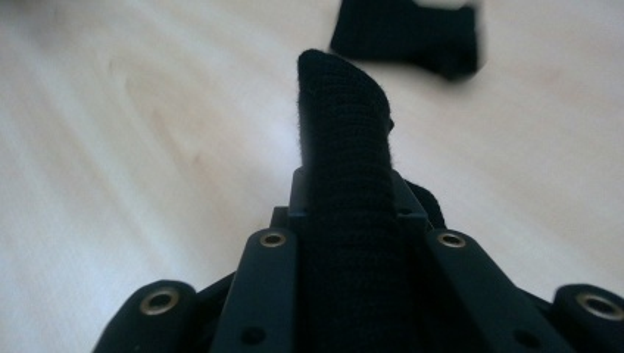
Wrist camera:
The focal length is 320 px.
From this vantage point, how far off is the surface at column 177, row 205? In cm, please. 17.0 cm
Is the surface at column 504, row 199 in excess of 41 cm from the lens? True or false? False
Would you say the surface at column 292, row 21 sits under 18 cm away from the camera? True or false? False
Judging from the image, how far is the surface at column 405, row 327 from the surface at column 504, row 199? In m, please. 0.139 m
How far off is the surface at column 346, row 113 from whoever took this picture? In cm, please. 8.8 cm
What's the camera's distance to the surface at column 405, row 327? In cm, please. 6.4 cm
